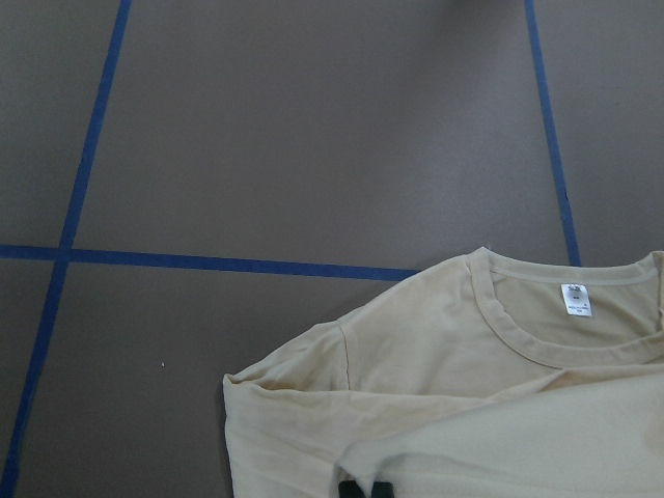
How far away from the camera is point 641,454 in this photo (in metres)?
0.261

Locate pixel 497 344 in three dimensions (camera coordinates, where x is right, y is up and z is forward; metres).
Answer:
(0.124, -0.070, 0.363)

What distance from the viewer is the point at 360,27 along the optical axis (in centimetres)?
46.8

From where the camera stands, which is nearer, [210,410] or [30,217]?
[210,410]

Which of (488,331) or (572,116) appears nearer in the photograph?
(488,331)

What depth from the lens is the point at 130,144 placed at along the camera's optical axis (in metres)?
0.398

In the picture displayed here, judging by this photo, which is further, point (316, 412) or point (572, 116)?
point (572, 116)

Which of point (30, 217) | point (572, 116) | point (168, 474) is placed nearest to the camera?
point (168, 474)

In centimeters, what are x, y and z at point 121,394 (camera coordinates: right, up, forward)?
(-14.3, -9.7, 32.7)

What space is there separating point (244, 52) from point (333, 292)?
241 mm

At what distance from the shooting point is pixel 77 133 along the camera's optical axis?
0.397 metres

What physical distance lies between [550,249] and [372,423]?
0.206 meters

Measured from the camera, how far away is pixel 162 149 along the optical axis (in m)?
0.398

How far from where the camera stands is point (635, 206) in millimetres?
424

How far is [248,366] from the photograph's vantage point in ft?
1.124

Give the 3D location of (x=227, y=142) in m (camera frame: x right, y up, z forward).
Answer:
(-0.088, 0.092, 0.407)

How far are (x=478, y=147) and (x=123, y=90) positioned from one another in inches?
12.36

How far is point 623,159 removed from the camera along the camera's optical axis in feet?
1.449

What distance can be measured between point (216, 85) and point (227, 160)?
0.078 metres

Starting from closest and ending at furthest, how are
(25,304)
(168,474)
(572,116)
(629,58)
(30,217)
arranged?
1. (168,474)
2. (25,304)
3. (30,217)
4. (572,116)
5. (629,58)

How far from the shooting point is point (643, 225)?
1.370 feet

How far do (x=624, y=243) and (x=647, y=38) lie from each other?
0.248 m

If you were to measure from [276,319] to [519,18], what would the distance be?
0.395m
